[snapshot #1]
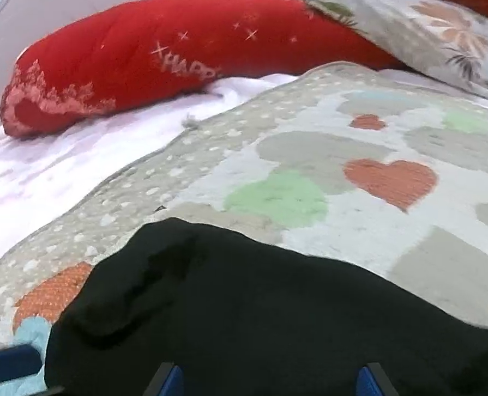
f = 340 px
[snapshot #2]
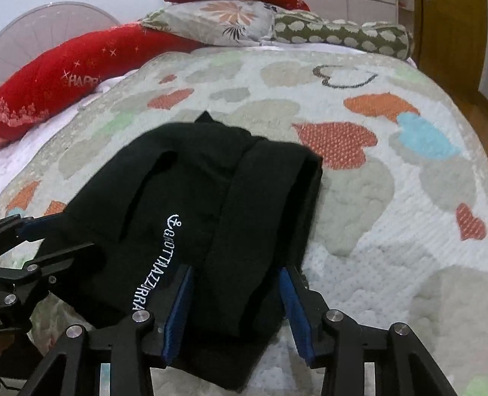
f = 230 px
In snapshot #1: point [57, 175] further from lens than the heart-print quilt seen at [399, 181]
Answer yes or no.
Yes

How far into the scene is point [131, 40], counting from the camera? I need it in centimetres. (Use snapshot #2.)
57.7 centimetres

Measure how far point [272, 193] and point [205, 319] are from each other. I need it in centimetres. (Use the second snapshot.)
7.8 centimetres

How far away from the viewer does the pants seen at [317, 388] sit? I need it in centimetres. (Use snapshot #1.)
13.1 centimetres

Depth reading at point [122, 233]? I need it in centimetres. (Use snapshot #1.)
31.2 centimetres

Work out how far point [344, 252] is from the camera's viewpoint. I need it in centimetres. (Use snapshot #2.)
15.0 centimetres

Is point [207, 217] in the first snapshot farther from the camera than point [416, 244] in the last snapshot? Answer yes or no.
Yes

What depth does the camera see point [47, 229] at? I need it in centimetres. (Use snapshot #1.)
33.1 centimetres

